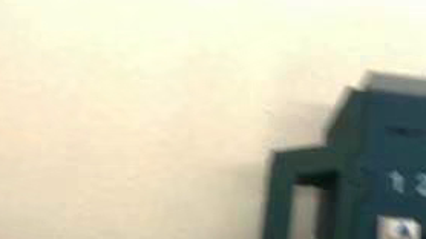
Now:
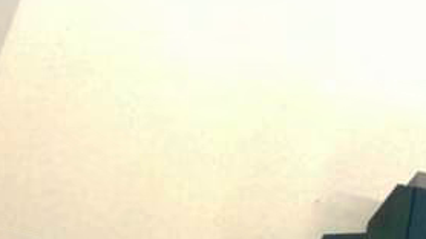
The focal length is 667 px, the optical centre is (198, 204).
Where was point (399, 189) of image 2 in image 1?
[350, 93]
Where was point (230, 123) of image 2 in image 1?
[169, 35]
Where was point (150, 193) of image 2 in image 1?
[91, 121]
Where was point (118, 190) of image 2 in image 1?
[56, 121]
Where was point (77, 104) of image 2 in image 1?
[1, 32]
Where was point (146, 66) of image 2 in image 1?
out of view
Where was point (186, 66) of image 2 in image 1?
out of view
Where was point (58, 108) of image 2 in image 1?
out of view
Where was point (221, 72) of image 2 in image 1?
out of view
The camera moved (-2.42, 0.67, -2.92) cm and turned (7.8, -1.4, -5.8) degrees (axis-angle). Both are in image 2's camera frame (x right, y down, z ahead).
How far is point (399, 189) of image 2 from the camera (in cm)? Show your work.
Same point in image 1: (350, 93)
Lens distortion: small
Without the rotation = (350, 93) rotated by (-7.8, 1.4, 5.8) degrees = (371, 201)
Parallax in x = 371 − 399 = -28 px
Pixels from centre = 371 − 198 = 173 px
Depth = (focal length × move right − pixels from centre × move ahead) / parallax = (667 × (-2.42) − 173 × (-2.92)) / (-28) = (-1614.14 − (-505.16)) / (-28) = -1108.98 / (-28) = 39.6 cm
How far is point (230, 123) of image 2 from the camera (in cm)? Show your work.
Same point in image 1: (169, 35)
Lens distortion: small
Without the rotation = (169, 35) rotated by (-7.8, 1.4, 5.8) degrees = (198, 128)
Parallax in x = 198 − 230 = -32 px
Pixels from centre = 198 − 198 = 0 px
Depth = (focal length × move right − pixels from centre × move ahead) / parallax = (667 × (-2.42) − 0 × (-2.92)) / (-32) = (-1614.14 − 0) / (-32) = -1614.14 / (-32) = 50.4 cm
